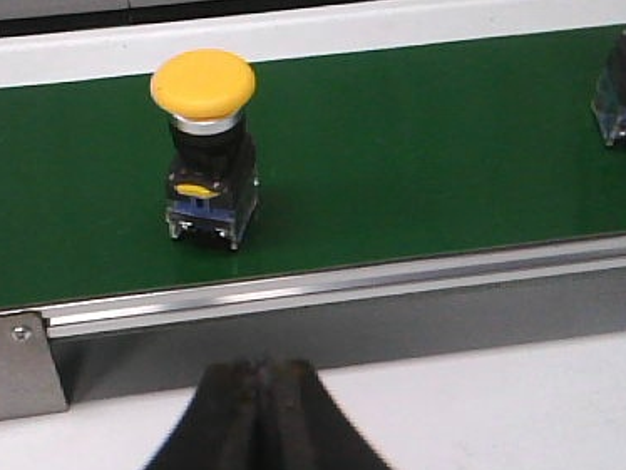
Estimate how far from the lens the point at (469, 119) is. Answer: 40.0 centimeters
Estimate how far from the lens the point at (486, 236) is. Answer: 34.6 centimeters
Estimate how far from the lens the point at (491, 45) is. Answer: 44.2 centimeters
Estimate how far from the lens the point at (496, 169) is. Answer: 37.5 centimeters
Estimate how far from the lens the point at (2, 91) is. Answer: 40.9 centimeters
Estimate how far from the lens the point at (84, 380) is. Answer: 37.3 centimeters
